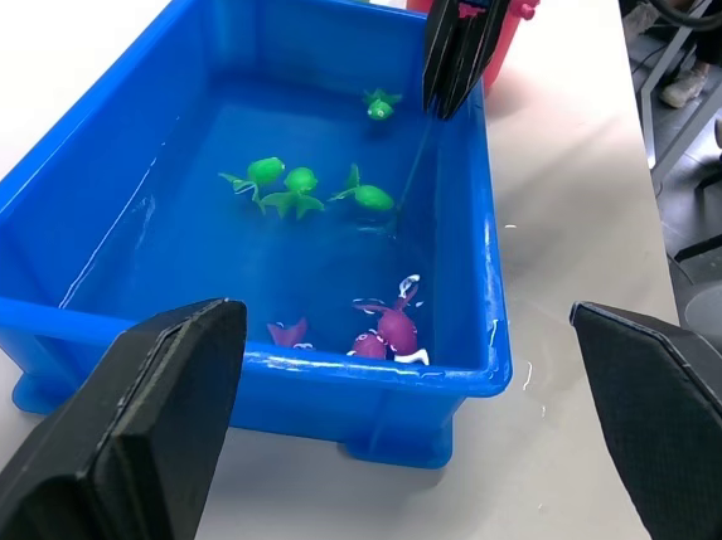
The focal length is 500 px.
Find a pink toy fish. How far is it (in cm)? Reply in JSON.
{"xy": [286, 336], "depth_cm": 23.6}
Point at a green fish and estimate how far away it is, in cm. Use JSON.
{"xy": [373, 198], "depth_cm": 28.9}
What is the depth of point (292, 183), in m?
0.288
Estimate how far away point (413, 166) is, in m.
0.328
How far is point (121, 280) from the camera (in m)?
0.236
